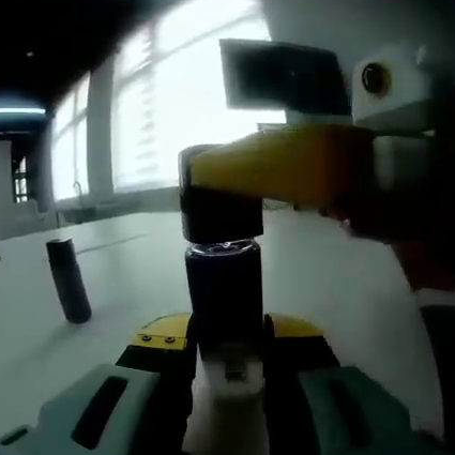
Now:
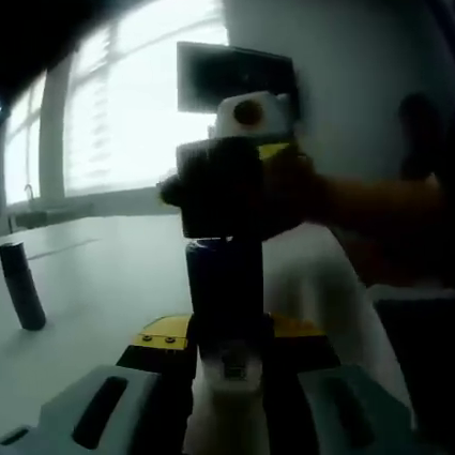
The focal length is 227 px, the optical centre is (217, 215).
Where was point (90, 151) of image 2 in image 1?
[139, 148]
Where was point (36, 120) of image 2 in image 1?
[83, 119]
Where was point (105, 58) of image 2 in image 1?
[148, 58]
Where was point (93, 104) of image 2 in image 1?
[140, 102]
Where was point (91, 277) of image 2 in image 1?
[140, 272]
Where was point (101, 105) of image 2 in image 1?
[148, 103]
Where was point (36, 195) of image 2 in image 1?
[85, 191]
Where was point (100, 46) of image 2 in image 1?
[141, 46]
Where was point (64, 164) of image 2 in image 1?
[113, 161]
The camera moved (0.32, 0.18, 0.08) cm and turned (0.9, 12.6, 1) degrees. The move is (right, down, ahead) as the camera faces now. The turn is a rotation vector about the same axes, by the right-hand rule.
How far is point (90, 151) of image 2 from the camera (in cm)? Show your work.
Match in image 1: (139, 148)
Lens distortion: too large to triangulate
Depth by eye ~ 169.7 cm
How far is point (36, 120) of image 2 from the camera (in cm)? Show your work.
Match in image 1: (83, 119)
Lens distortion: too large to triangulate
Depth by eye ~ 202.7 cm
